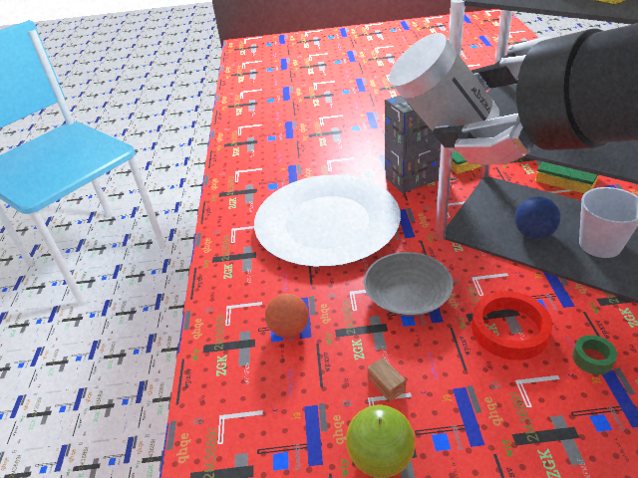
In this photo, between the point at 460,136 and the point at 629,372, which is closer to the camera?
the point at 460,136

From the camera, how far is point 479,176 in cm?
100.7

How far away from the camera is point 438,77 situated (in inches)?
17.16

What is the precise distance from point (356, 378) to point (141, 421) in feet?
3.75

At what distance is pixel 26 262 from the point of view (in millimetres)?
2194

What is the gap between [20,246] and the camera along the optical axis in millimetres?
2143

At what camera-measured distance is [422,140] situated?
941 mm

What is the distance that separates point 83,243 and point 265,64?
126.2 cm

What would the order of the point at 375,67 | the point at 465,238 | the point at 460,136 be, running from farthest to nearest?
the point at 375,67 → the point at 465,238 → the point at 460,136

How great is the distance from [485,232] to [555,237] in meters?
0.11

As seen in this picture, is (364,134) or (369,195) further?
(364,134)

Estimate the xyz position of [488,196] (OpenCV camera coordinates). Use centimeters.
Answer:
(29.7, -7.4, 95.6)

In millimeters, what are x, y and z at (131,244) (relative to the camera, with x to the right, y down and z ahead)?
(-778, 23, 2263)

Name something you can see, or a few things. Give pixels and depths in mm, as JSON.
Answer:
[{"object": "plate", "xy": [327, 220], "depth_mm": 946}, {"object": "bottle", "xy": [441, 85], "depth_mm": 440}, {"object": "bowl", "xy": [408, 283], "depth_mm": 815}, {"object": "cup", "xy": [606, 232], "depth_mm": 780}]

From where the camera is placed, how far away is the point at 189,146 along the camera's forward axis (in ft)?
9.31

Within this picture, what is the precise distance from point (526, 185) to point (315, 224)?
38.7 centimetres

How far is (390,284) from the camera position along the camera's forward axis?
0.82 metres

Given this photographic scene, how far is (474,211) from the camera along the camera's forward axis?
3.046 ft
